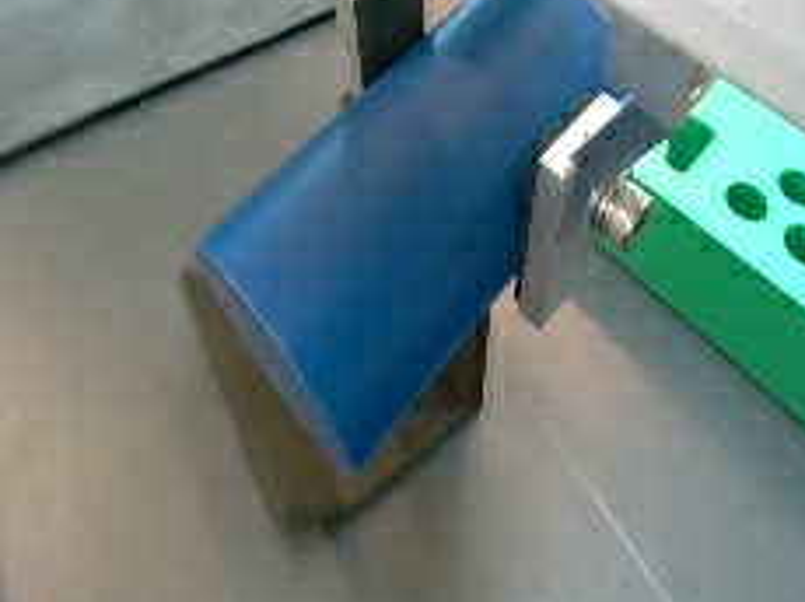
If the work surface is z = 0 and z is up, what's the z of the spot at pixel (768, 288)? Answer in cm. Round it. ~4 cm
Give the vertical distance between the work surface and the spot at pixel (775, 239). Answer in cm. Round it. ~5 cm
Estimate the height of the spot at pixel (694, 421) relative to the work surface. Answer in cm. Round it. ~0 cm
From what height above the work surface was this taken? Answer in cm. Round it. ~25 cm
